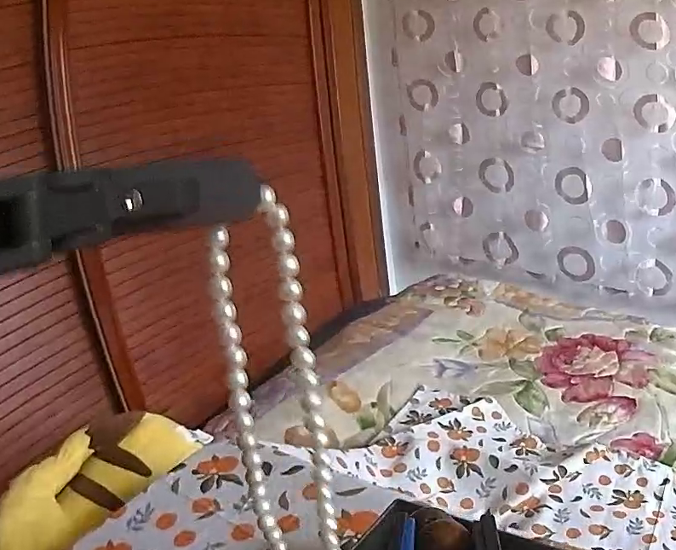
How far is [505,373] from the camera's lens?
1.056 meters

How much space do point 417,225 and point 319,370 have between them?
143.5 cm

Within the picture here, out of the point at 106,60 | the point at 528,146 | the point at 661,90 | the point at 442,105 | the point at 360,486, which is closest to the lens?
the point at 360,486

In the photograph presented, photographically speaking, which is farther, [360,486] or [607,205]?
[607,205]

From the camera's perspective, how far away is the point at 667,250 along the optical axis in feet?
5.612

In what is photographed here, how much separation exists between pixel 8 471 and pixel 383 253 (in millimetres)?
1968

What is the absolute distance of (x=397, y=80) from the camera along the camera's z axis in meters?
2.229

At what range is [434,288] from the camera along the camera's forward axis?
147.4cm

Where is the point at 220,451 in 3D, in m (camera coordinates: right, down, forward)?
(-0.123, 0.169, 0.498)

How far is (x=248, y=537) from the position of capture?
14.56 inches

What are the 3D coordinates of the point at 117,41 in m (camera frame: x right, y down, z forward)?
(-0.433, -0.464, 0.878)

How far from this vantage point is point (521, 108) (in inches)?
76.10

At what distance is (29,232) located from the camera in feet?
0.298

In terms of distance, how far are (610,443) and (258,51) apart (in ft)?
3.645

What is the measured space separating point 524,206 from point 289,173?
1.153 metres

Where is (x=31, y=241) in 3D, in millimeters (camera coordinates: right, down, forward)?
(-61, -10, 91)

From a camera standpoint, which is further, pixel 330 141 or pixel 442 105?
pixel 442 105

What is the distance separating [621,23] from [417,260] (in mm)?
1390

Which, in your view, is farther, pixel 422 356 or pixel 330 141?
pixel 330 141

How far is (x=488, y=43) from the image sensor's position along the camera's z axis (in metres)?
1.933

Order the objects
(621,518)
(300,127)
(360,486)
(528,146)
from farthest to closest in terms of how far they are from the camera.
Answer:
(528,146) → (300,127) → (621,518) → (360,486)

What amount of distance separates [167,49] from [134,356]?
60.9 centimetres

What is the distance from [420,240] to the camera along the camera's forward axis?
2395 mm
